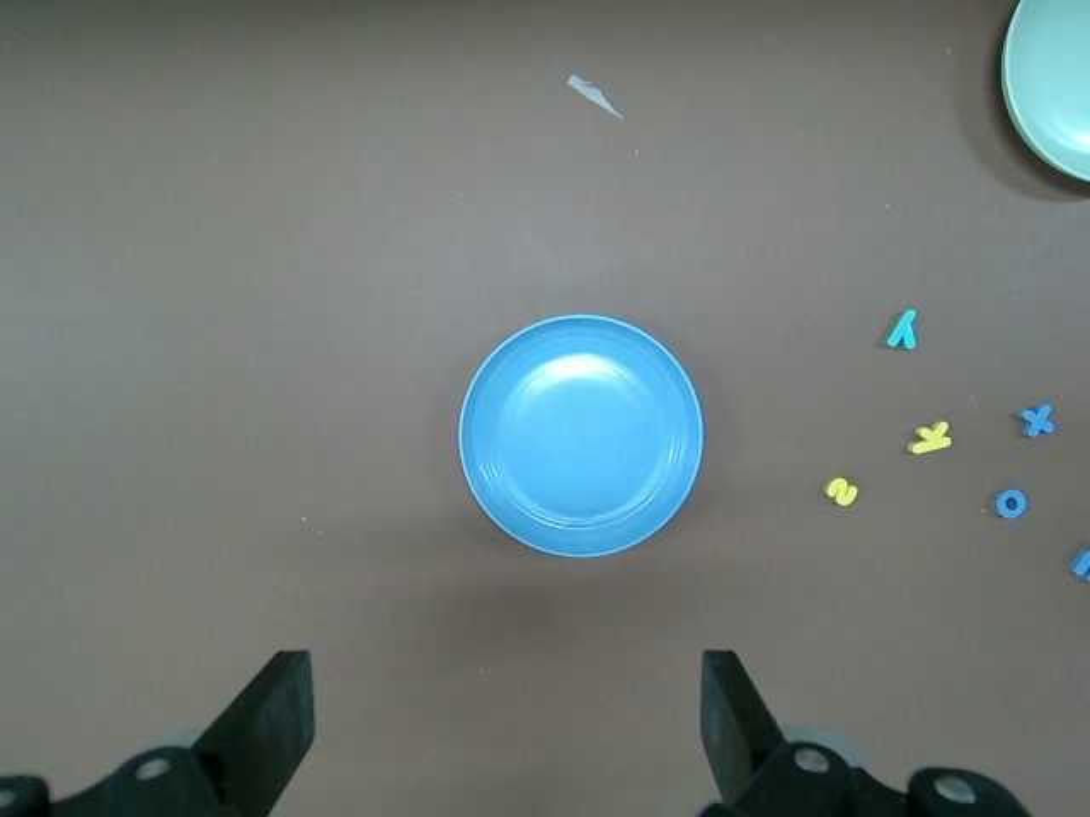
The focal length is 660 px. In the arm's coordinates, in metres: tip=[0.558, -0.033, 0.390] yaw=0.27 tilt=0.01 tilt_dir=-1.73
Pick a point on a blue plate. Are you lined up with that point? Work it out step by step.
Blue plate: at (581, 434)
Where the gripper would land: (540, 445)
Offset right in the picture ~ 0.033 m
Offset up in the picture ~ 0.008 m
Picture right, in the arm's axes = (cos(yaw), sin(yaw)) = (cos(0.27), sin(0.27)) = (0.964, 0.267)
Picture up, in the arm's axes = (-sin(yaw), cos(yaw)) = (-0.267, 0.964)
Move = offset right * picture right + offset up * picture up = 0.033 * (0.964, 0.267) + 0.008 * (-0.267, 0.964) = (0.030, 0.017) m
Goal = tip + move = (0.558, -0.033) + (0.030, 0.017) = (0.588, -0.016) m
Distance to move = sqrt(0.030**2 + 0.017**2) = 0.034 m
Lined up (within 0.02 m)? 0.034 >= 0.02, so no
